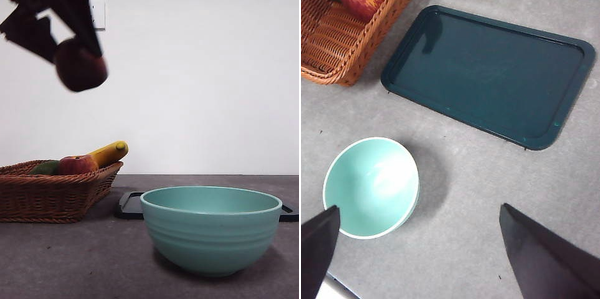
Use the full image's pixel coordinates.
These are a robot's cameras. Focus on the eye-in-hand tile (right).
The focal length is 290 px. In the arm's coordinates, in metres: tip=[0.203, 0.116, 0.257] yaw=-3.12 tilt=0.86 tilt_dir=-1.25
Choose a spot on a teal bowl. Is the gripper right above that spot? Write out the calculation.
Teal bowl: at (371, 187)
Spot straight below the gripper: (484, 256)
Gap right in the image ≈ -0.142 m
Gap up in the image ≈ 0.088 m
Image right, in the arm's axes = (cos(yaw), sin(yaw)) = (cos(-3.12), sin(-3.12)) = (-1.000, -0.022)
Image up, in the arm's axes = (-sin(yaw), cos(yaw)) = (0.022, -1.000)
Move = gap right * image right + gap up * image up = -0.142 * (-1.000, -0.022) + 0.088 * (0.022, -1.000) = (0.144, -0.085) m
Target = tip + move = (0.203, 0.116) + (0.144, -0.085) = (0.347, 0.031) m
Distance to move = sqrt(0.144^2 + (-0.085)^2) = 0.167 m
Lined up (within 0.02 m)? 0.167 >= 0.02, so no
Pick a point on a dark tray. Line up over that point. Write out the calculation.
Dark tray: at (488, 75)
Spot straight below the gripper: (484, 256)
Gap right in the image ≈ 0.027 m
Gap up in the image ≈ 0.234 m
Image right, in the arm's axes = (cos(yaw), sin(yaw)) = (cos(-3.12), sin(-3.12)) = (-1.000, -0.022)
Image up, in the arm's axes = (-sin(yaw), cos(yaw)) = (0.022, -1.000)
Move = gap right * image right + gap up * image up = 0.027 * (-1.000, -0.022) + 0.234 * (0.022, -1.000) = (-0.022, -0.235) m
Target = tip + move = (0.203, 0.116) + (-0.022, -0.235) = (0.181, -0.119) m
Distance to move = sqrt((-0.022)^2 + (-0.235)^2) = 0.236 m
Lined up before moving (within 0.02 m)? 0.236 >= 0.02, so no
